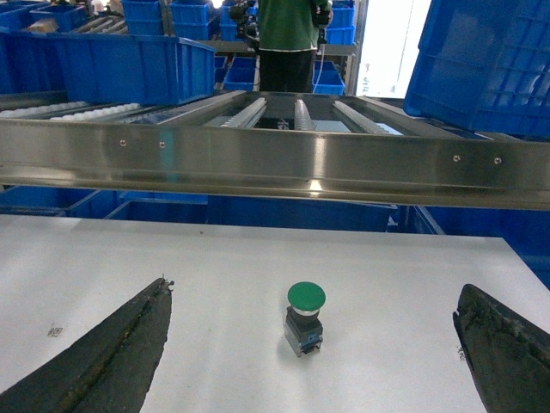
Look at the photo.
- the spot at (159, 246) distance from lens: 52.4 centimeters
- direct distance the green button at (305, 319)–the spot at (159, 246): 28.1 centimeters
- distant one of the spot at (524, 370), the green button at (305, 319): the green button at (305, 319)
- the spot at (219, 267) depth from viewpoint: 49.0 centimeters
